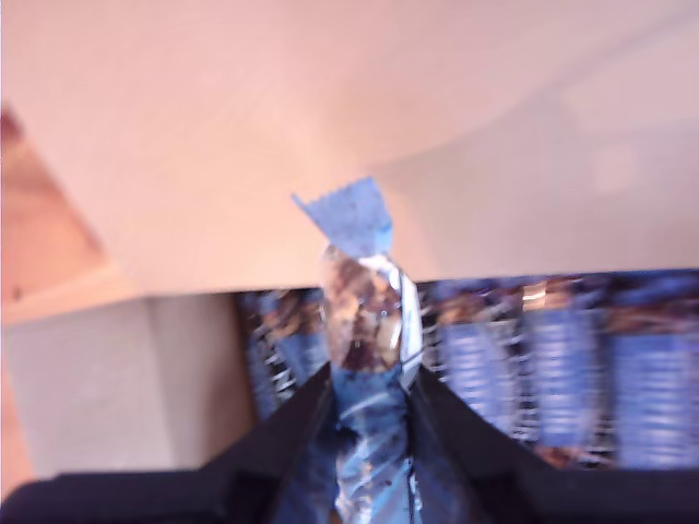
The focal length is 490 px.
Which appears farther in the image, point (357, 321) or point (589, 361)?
point (589, 361)

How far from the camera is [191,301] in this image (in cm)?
24.6

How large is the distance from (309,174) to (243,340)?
0.15m

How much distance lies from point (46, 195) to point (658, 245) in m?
0.34

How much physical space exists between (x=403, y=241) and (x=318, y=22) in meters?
0.07

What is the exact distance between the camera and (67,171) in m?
0.16

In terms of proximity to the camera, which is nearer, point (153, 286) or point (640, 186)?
point (640, 186)

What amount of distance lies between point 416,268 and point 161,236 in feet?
0.30

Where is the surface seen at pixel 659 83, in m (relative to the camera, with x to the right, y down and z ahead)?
(0.069, -0.042, 0.114)

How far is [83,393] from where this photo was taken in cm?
20.8

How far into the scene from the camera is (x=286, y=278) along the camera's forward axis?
0.602 feet

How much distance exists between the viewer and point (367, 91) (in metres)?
0.13

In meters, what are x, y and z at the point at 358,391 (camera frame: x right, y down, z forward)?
(0.000, 0.029, 0.116)

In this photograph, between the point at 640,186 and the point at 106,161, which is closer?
the point at 640,186

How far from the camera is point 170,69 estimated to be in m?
0.14

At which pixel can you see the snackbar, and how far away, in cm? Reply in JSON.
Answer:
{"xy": [366, 328], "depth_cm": 11.1}

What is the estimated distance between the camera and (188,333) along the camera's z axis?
0.813 feet

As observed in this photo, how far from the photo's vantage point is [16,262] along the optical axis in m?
0.34
